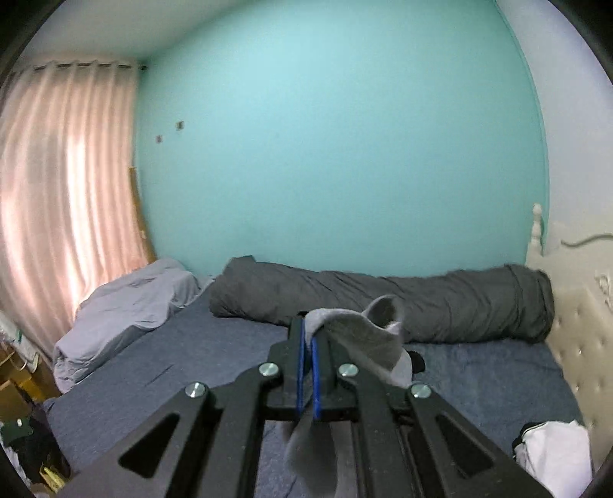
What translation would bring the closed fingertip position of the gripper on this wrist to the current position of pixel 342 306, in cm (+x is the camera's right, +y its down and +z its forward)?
(15.6, 15.8, 87.7)

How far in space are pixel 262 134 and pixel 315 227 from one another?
0.612 meters

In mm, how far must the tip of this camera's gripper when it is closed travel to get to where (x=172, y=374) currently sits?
954

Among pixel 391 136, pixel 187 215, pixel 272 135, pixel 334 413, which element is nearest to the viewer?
pixel 334 413

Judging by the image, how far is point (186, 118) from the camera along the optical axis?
4.261 feet

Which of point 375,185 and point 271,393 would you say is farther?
point 375,185

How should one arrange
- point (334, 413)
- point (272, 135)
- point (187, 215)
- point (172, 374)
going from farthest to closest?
1. point (187, 215)
2. point (272, 135)
3. point (172, 374)
4. point (334, 413)

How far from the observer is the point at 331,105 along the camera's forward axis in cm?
100.4

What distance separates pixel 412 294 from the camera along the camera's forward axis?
3.126 ft

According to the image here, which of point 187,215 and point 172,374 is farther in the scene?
point 187,215

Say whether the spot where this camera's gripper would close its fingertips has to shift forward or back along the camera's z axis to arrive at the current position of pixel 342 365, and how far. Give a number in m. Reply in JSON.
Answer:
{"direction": "back", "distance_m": 0.047}

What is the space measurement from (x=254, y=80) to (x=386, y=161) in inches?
36.44

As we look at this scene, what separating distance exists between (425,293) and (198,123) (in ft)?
5.572

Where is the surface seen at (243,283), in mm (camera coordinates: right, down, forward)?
(-316, 108, 1145)

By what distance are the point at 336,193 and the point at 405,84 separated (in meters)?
0.696

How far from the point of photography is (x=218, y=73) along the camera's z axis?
112.4cm

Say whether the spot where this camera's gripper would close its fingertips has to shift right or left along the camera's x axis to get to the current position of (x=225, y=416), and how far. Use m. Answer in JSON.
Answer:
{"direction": "left", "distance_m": 0.024}

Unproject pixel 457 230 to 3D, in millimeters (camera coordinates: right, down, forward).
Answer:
(738, -150, 970)

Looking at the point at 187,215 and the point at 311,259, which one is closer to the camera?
the point at 311,259

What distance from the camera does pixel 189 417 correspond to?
0.051 meters

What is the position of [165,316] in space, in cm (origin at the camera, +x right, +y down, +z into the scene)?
(-80.6, 31.2, 114.6)

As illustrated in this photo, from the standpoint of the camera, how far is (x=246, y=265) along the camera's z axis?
124.4 cm

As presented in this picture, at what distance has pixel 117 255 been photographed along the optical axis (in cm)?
143.7

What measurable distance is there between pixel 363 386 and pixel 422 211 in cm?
112.4

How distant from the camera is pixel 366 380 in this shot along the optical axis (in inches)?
2.75

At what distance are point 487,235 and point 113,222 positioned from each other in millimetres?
2478

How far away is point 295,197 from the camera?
1220 millimetres
